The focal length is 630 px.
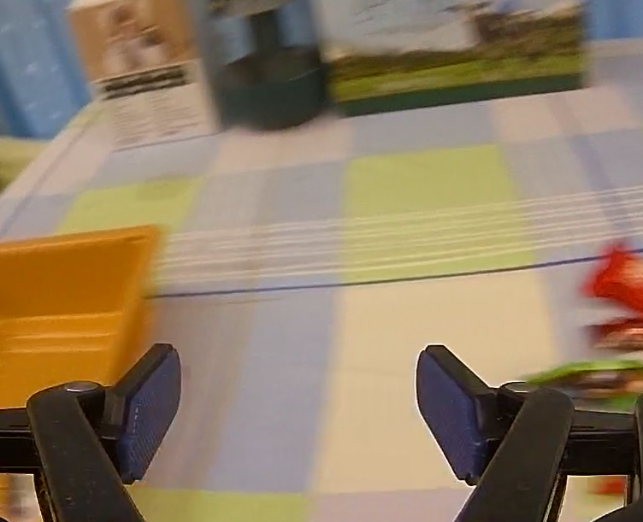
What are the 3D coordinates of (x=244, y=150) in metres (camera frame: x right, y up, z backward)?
(-0.081, 0.117, -0.672)

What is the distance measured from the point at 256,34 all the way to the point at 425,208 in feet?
0.923

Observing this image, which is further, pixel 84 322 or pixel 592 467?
pixel 84 322

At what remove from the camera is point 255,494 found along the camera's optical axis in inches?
14.16

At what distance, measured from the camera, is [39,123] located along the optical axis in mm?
1372

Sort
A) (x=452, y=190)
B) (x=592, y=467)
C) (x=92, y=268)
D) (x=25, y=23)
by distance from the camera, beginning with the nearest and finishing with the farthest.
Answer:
(x=592, y=467)
(x=92, y=268)
(x=452, y=190)
(x=25, y=23)

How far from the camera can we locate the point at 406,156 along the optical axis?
1.970ft

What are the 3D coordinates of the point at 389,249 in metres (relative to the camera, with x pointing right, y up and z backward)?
(0.053, 0.008, -0.505)

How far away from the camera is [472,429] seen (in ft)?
0.319

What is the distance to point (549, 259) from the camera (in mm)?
457

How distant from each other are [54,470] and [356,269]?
42.9 cm

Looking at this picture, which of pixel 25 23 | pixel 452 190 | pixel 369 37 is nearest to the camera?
pixel 452 190

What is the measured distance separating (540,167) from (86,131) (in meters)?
0.574

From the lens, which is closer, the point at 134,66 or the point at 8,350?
the point at 8,350

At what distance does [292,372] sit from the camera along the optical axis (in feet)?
1.411

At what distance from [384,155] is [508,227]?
16.7 cm

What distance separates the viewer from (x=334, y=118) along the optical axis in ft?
2.264

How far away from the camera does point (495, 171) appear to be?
0.555m

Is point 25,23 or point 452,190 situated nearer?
point 452,190

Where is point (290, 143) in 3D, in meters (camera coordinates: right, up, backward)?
(-0.033, 0.124, -0.666)

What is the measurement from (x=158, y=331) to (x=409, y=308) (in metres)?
0.192

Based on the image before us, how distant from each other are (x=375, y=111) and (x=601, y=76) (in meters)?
0.262

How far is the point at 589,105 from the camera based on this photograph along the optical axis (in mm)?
607
